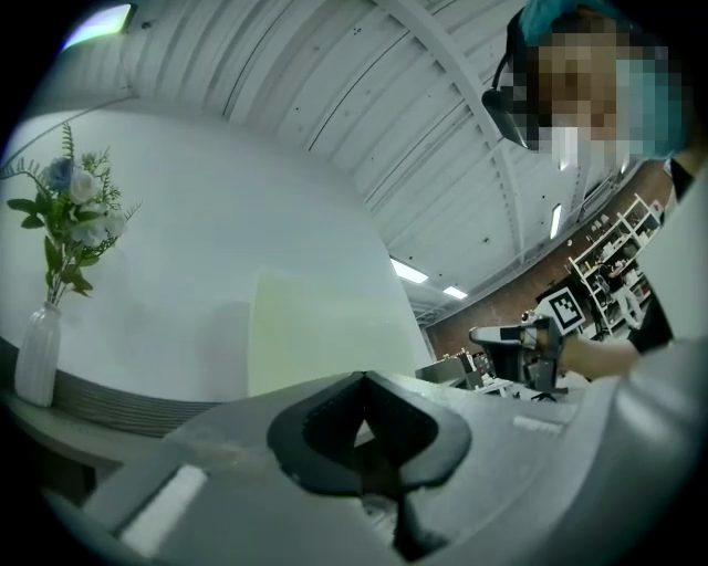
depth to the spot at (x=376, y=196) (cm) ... 157.4
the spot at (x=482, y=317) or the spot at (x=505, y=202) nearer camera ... spot at (x=505, y=202)
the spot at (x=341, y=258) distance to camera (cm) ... 54.8
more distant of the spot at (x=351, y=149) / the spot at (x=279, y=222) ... spot at (x=351, y=149)
